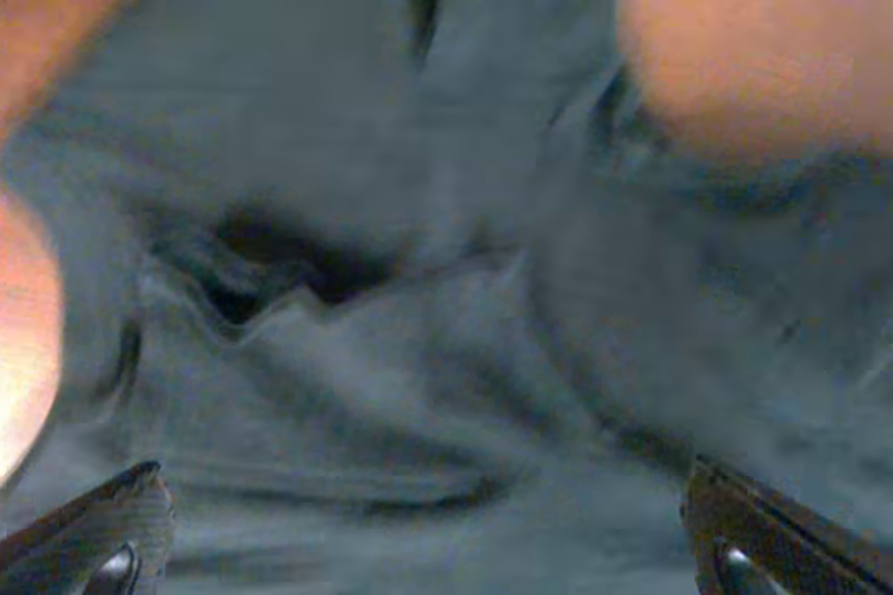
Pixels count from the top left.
fingertip advance needed to reach the grey garment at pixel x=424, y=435:
13 centimetres
